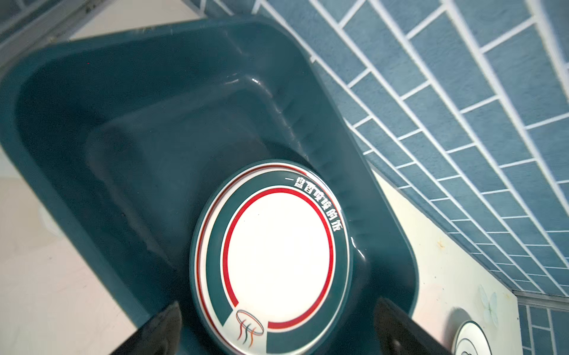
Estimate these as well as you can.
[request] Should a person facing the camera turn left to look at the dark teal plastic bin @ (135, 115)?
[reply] no
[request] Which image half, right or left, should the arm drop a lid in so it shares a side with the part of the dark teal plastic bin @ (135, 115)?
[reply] left
